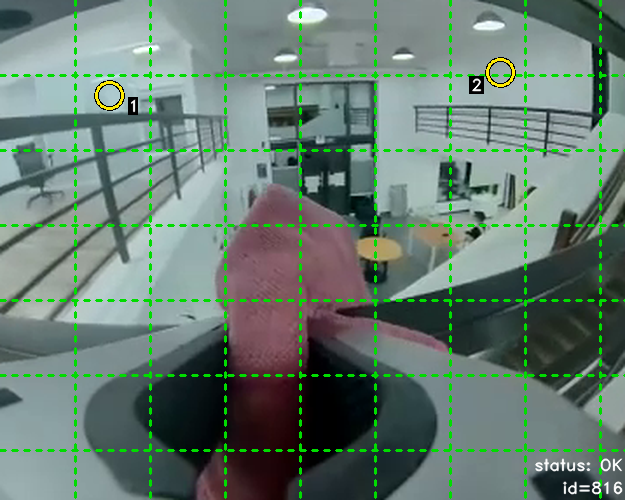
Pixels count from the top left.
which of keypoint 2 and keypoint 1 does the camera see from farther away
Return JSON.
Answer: {"value": "keypoint 2"}
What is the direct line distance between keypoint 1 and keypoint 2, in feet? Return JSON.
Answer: {"value_ft": 27.2}
